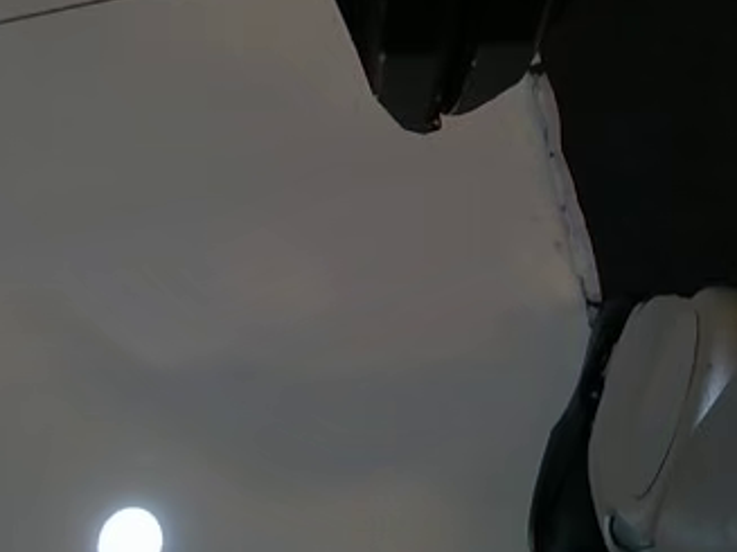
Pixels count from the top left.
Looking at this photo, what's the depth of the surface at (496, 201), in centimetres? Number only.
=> 63.4
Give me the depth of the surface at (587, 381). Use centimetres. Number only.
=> 54.5
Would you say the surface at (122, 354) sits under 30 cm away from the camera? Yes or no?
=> No.
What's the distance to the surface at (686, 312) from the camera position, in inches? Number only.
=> 12.5
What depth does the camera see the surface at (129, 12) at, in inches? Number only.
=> 27.1
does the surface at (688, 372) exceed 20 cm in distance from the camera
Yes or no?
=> Yes.
